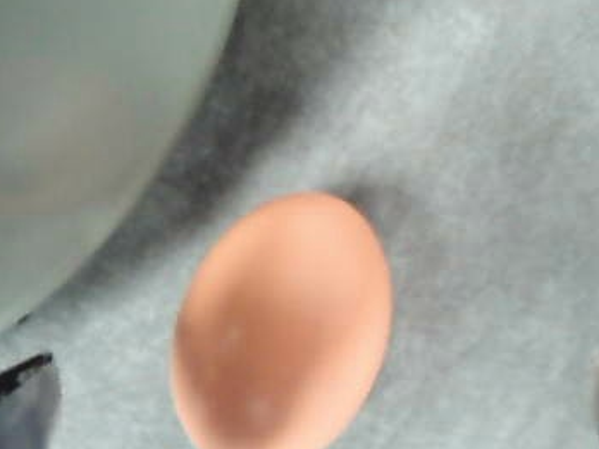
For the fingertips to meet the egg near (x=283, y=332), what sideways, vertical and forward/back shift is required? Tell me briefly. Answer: Move 0.011 metres left, 0.000 metres up and 0.015 metres forward.
